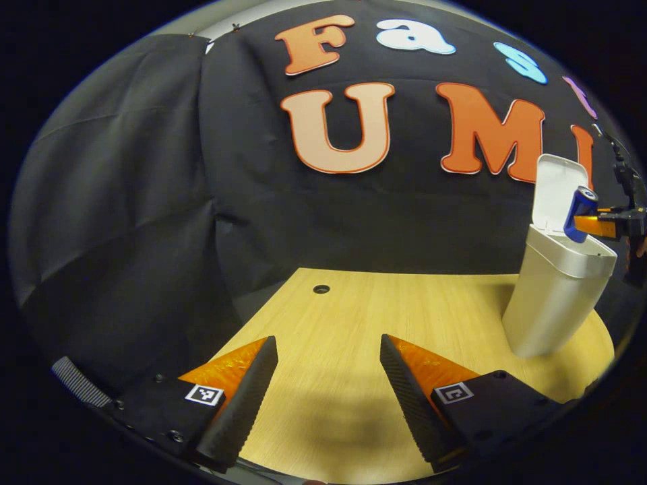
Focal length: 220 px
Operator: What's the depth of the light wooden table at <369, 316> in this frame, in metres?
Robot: 0.432 m.
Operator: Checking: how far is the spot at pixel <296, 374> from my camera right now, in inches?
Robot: 11.7 in.
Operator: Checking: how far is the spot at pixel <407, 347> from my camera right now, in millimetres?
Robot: 110 mm.
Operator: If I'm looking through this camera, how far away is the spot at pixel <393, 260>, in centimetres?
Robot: 54.0 cm.
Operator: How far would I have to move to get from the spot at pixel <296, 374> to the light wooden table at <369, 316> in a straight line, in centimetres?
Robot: 21.1 cm.
